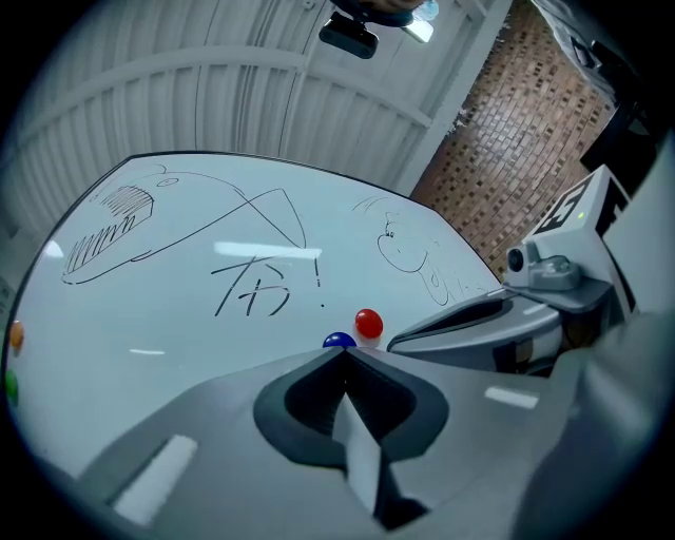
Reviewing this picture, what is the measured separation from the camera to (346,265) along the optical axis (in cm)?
19.4

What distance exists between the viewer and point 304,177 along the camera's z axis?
330 mm

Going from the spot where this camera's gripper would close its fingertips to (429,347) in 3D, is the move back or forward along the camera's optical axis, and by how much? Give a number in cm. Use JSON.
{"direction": "back", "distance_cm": 3.2}

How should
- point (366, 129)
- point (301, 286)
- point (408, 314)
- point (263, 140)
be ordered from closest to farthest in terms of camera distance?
point (301, 286) → point (408, 314) → point (263, 140) → point (366, 129)

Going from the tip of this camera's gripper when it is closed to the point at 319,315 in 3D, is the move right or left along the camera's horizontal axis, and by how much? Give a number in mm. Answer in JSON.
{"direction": "left", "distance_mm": 27}

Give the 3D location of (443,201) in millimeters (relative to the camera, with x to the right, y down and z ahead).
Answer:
(976, -630, 1302)

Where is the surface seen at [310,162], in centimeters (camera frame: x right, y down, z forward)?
(-30.3, -104.7, 140.2)

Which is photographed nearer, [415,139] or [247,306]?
[247,306]

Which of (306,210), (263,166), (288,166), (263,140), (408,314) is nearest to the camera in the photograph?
(408,314)

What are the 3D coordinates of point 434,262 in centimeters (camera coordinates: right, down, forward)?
(19.9, -1.2, 31.2)

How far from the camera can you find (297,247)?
18.1 centimetres

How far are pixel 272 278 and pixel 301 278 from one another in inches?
1.09

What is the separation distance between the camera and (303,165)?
15.54 inches

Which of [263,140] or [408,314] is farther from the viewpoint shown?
[263,140]

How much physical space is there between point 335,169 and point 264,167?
1503mm

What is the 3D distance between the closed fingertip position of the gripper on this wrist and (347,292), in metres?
0.06

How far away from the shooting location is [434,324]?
0.312ft

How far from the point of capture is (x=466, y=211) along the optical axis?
3.718 ft

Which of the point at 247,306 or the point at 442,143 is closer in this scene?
the point at 247,306

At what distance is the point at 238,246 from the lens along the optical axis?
147mm

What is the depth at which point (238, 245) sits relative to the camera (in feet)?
0.49

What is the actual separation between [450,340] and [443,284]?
0.775 ft

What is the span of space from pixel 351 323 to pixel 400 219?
0.34 m

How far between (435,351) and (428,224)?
53.0 centimetres

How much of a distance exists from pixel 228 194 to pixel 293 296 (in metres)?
0.19

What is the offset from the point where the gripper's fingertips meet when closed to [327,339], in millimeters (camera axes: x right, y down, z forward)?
(-19, 3, 9)

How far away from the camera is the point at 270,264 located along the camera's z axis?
0.493 ft
